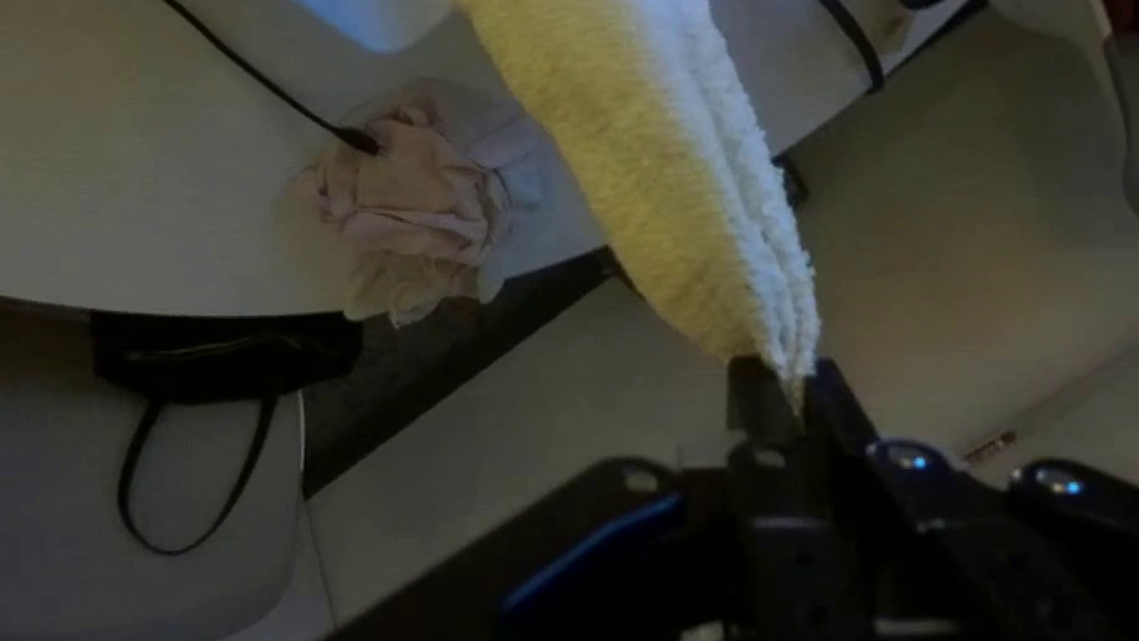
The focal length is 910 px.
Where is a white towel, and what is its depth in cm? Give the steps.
Location: (617, 113)
Edges: (547, 130), (710, 14)
Size in the image = √((710 − 547)² + (130 − 14)²) = 200 px
Physical size ≈ 3.3 cm
Depth = focal length × physical size / size in the image = 910 × 3.3 / 200 = 15.0 cm
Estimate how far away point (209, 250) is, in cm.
88.8
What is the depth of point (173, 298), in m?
0.920
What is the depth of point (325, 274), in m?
0.955
